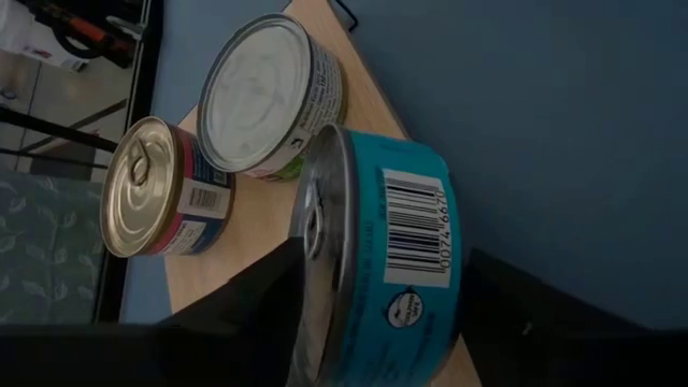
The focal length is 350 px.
left/right shift for the tilted teal-label can at column 375, row 268: left 0.4 cm
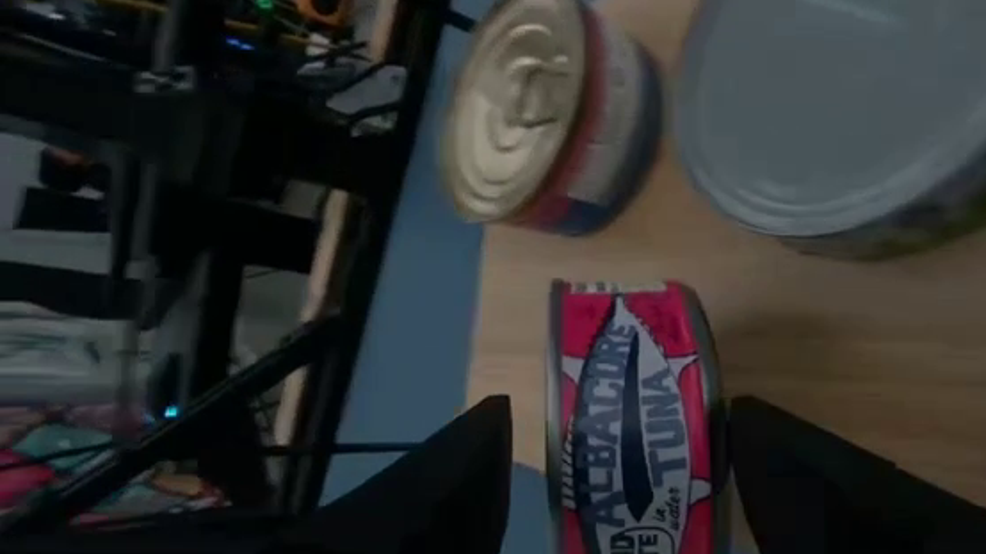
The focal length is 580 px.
left/right shift for the green label at column 883, row 114: right 5.1 cm
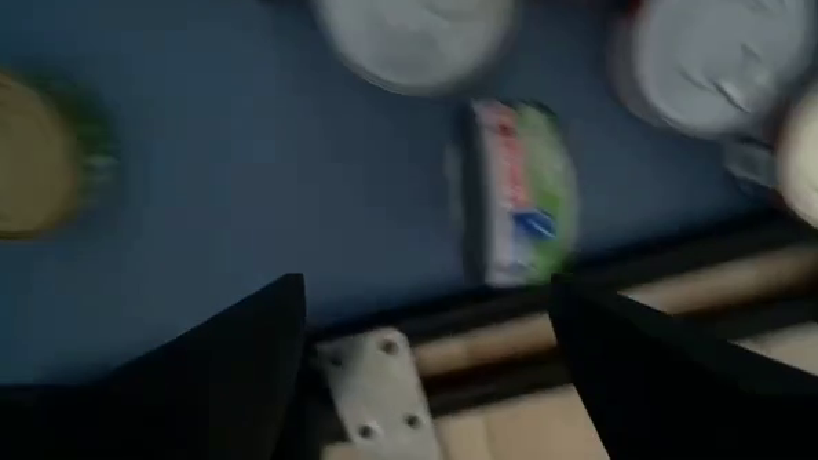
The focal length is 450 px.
left/right shift for the green-and-white labelled can: right 3.9 cm
